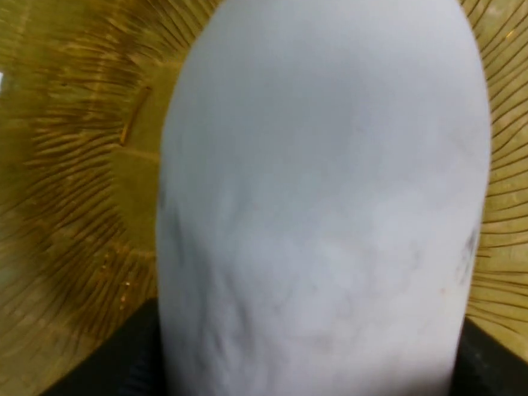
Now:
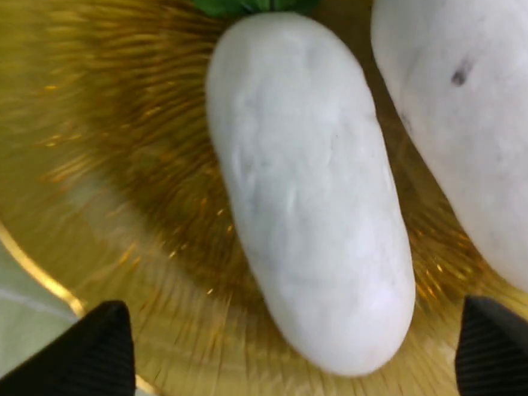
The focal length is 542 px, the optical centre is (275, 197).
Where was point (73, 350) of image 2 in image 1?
on the gripper
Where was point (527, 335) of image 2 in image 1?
on the gripper
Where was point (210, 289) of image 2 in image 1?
hidden
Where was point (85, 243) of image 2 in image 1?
out of view
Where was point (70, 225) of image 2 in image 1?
out of view
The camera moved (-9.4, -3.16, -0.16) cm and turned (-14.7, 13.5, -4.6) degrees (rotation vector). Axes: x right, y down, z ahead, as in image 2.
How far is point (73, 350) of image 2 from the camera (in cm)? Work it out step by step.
Match in image 1: it moves with the camera, so can't triangulate
Depth by eye: about 9.3 cm
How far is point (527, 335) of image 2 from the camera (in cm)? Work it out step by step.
Match in image 1: it moves with the camera, so can't triangulate
Depth by eye: about 9.5 cm
